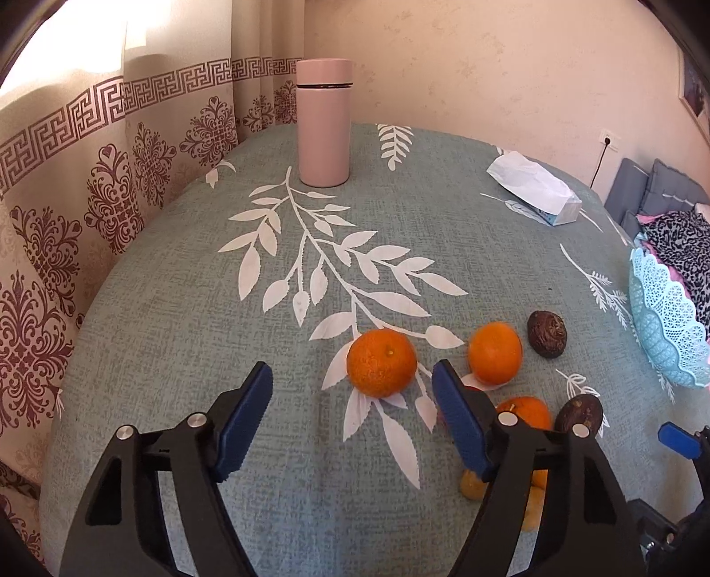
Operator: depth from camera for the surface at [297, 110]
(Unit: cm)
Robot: 25.6 centimeters
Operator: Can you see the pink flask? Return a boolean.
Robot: true
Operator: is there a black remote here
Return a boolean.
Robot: false
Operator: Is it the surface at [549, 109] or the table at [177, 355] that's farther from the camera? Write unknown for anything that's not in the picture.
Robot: the surface at [549, 109]
